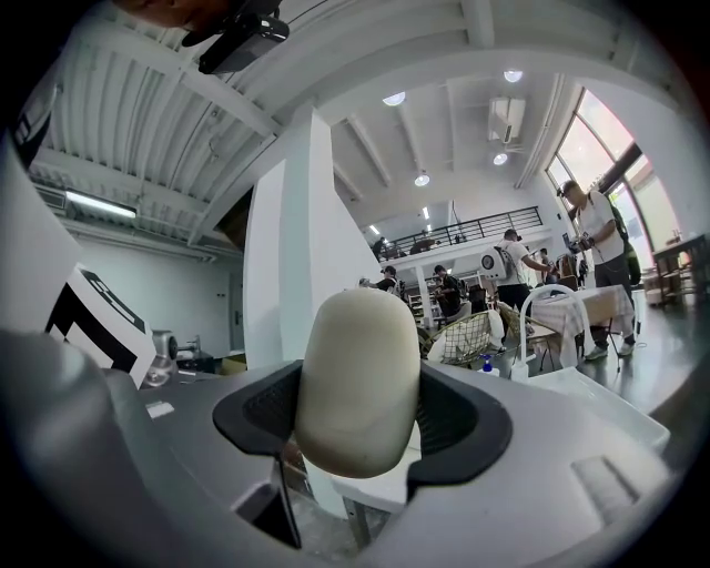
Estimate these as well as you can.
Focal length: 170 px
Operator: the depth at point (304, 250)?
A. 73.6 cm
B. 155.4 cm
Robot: A
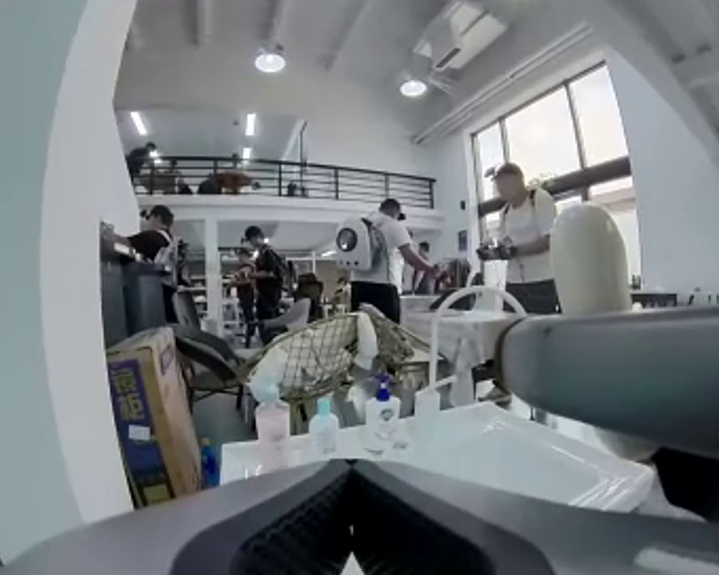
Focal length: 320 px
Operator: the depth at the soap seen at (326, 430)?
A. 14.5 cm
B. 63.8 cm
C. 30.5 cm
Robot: B
